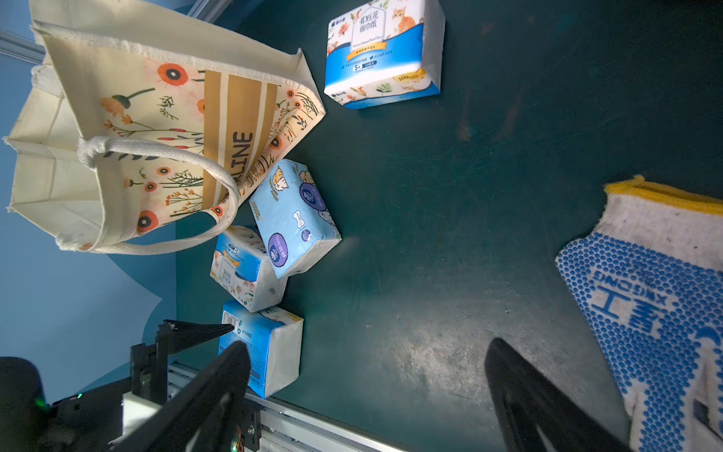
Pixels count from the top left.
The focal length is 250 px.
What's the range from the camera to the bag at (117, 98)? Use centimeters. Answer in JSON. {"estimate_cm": 25.8}
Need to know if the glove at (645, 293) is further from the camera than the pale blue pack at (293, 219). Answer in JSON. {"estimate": false}
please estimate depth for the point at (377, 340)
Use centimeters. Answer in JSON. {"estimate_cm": 33.4}
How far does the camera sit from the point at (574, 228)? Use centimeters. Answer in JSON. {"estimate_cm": 22.8}
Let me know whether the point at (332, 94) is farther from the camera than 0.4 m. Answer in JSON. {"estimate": false}
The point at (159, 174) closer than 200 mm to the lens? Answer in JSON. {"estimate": false}
